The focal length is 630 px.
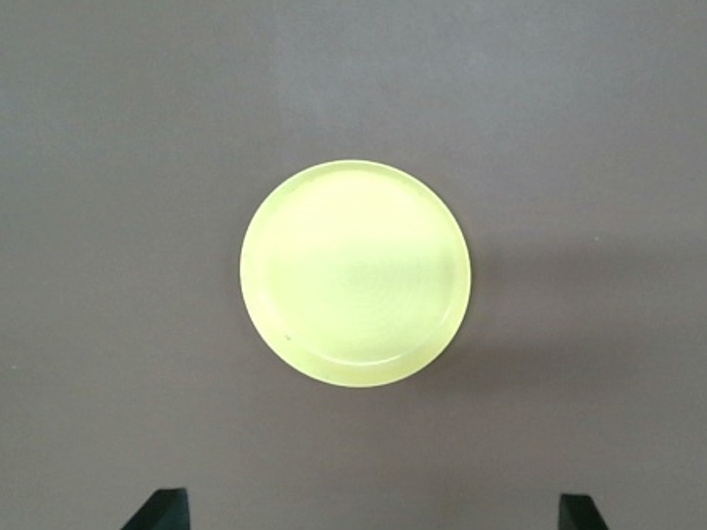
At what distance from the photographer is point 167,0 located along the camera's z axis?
50.7 centimetres

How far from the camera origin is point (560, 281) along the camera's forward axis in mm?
494

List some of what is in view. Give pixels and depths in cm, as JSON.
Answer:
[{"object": "yellow plate", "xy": [355, 274], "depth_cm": 52.0}]

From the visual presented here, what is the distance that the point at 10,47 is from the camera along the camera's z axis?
536mm

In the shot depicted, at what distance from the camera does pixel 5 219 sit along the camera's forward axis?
0.56m

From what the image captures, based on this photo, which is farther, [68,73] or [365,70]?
[68,73]

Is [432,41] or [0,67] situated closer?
[432,41]

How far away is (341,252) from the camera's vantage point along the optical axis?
51.8 centimetres

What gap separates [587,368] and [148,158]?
0.40m

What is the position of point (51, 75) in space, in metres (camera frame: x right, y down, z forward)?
(-0.242, -0.153, 0.534)

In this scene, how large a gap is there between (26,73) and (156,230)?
16.1 cm

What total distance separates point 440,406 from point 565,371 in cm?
10.9

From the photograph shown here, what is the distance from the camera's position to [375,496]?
1.822 ft

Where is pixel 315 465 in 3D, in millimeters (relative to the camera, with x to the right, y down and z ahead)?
(-33, 179, 559)

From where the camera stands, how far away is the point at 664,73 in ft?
1.48

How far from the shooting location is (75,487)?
603mm

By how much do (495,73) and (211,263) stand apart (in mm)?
277
